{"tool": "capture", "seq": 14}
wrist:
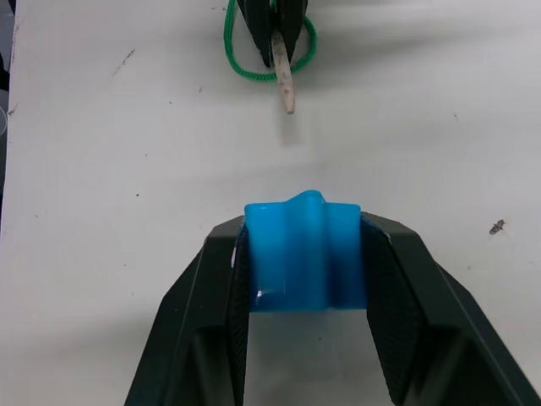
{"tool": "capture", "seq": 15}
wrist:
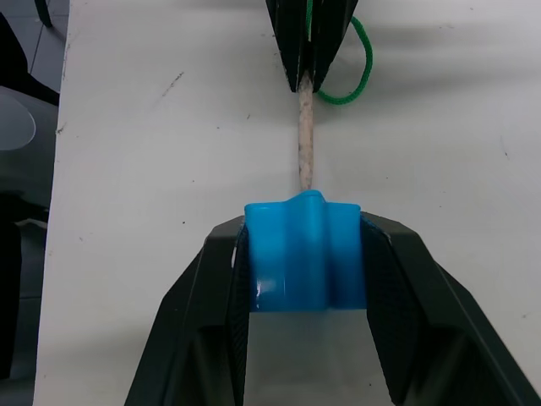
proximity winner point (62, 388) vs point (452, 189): point (62, 388)
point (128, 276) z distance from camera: 104mm
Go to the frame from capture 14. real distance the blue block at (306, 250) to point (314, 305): 13mm
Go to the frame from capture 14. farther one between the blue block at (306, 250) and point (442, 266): point (442, 266)
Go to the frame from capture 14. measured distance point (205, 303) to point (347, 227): 43mm
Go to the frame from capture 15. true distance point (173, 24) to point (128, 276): 107mm
